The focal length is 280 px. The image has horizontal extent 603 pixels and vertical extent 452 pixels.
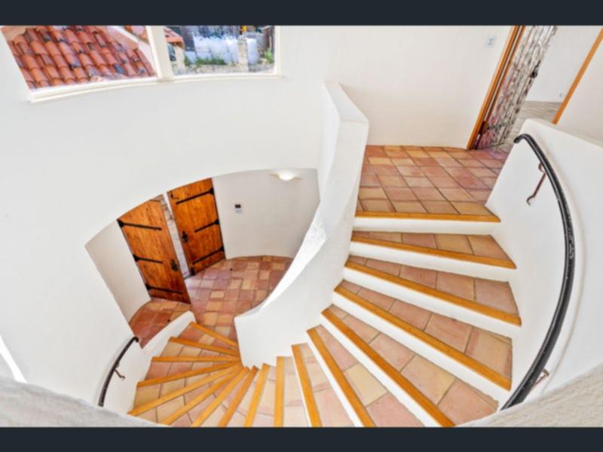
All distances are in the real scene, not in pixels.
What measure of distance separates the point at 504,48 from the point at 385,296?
11.0ft

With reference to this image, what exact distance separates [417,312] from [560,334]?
955mm

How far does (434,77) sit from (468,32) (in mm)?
548

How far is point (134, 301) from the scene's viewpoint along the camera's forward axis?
191 inches

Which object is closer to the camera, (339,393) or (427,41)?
(339,393)

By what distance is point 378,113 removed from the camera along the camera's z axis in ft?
12.6

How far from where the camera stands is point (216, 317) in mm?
4844

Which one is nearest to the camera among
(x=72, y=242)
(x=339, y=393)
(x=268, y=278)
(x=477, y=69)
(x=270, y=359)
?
(x=339, y=393)

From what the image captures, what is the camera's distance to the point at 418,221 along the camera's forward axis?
104 inches

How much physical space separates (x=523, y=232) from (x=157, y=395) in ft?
13.6

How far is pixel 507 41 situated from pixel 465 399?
3.85 m

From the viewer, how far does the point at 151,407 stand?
320cm

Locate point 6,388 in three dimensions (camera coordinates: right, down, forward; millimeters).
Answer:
(-625, 344, 603)

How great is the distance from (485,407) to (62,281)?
329 centimetres

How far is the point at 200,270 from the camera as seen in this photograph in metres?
5.75

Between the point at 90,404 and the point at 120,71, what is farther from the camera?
the point at 120,71

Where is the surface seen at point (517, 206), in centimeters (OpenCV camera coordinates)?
(172, -15, 227)

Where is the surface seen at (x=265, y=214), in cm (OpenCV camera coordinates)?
(-71, -23, 565)

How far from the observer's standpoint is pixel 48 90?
2.21 metres

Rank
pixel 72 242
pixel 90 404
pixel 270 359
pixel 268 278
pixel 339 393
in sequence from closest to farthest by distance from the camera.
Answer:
pixel 90 404 < pixel 339 393 < pixel 72 242 < pixel 270 359 < pixel 268 278

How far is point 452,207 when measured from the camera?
2.76 metres

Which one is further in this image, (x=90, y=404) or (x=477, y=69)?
(x=477, y=69)

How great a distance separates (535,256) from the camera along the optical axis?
1947 mm
